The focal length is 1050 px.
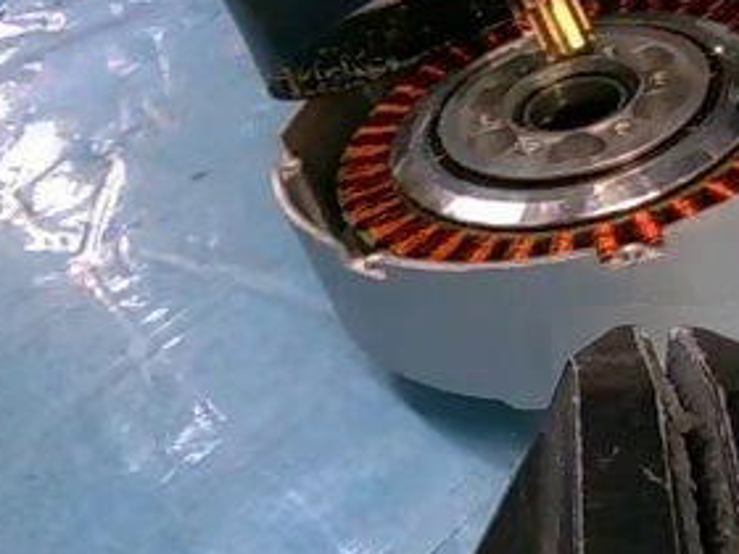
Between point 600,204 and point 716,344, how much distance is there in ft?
0.147

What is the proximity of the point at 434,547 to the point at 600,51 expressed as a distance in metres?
0.074

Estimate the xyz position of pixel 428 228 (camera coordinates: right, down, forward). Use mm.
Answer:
(8, -6, 141)

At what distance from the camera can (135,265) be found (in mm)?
227

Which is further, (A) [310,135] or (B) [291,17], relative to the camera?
(A) [310,135]

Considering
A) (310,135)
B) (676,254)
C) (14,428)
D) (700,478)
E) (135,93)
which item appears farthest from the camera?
(135,93)

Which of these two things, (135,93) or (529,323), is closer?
(529,323)

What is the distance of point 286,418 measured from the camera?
17.4 cm

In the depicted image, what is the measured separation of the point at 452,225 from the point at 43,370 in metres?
0.105

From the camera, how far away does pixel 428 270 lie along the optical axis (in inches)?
5.13

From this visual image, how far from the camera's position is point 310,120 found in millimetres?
172

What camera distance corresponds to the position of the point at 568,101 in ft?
0.486

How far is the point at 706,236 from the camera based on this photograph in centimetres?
11.8

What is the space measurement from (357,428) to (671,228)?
68 mm

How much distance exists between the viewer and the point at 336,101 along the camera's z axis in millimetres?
174

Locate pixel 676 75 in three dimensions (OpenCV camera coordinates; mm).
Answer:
(42, -28, 139)

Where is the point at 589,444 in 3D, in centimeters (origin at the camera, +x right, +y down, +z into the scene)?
(1.6, 1.2, 7.3)

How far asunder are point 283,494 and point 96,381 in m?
0.056

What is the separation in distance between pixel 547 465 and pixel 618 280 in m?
0.051

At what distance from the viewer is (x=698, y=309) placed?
0.123 meters

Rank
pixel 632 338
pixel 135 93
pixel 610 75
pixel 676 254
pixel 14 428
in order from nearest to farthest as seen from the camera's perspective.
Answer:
pixel 632 338
pixel 676 254
pixel 610 75
pixel 14 428
pixel 135 93

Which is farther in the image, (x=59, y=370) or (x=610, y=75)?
(x=59, y=370)

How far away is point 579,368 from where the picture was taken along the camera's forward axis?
0.084 meters
